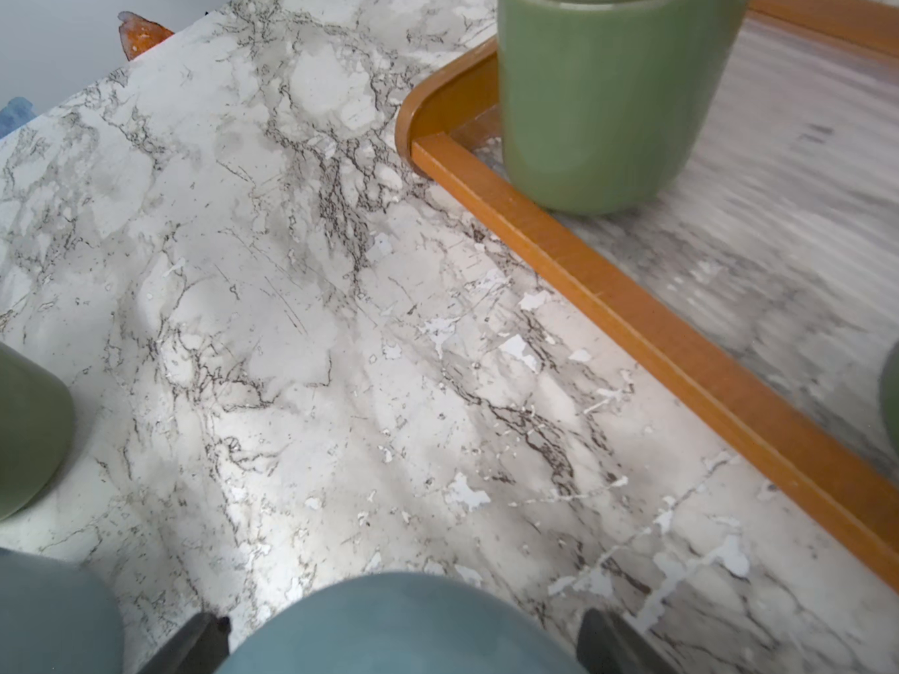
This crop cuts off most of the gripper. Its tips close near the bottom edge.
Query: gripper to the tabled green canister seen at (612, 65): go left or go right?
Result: right
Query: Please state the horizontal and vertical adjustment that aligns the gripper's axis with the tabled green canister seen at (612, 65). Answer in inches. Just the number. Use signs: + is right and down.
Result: 2.3, -4.3
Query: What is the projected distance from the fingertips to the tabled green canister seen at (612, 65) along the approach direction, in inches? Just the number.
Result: 3.6
